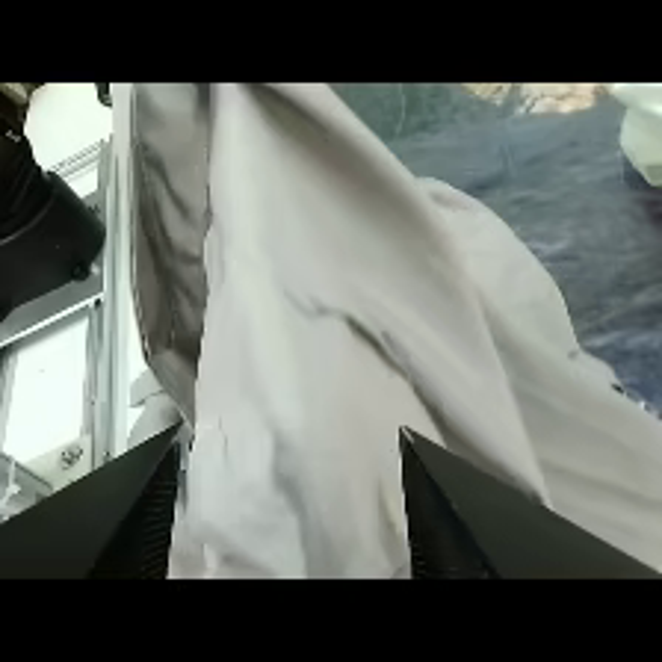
> Tell me the distance from the camera to the point at (39, 489). No need to be exact. Say it as you would aloud.
five hundred twenty-eight millimetres
> Give the depth of the point at (471, 169) relative to the camera. No need to be exact. Say it as you would aloud.
five hundred thirty-nine millimetres
> distance from camera to the point at (438, 137)? No need to be exact. Say it as you would aloud.
five hundred eighty millimetres
> In this image, is the point at (628, 388) over 200 millimetres away from the camera?
yes
> Which has the larger depth value, the point at (25, 462) or the point at (116, 181)?
the point at (116, 181)
> From this vantage point, how far off is the point at (562, 294)? No need to be exact. Say it as you would aloud.
four hundred thirty-three millimetres
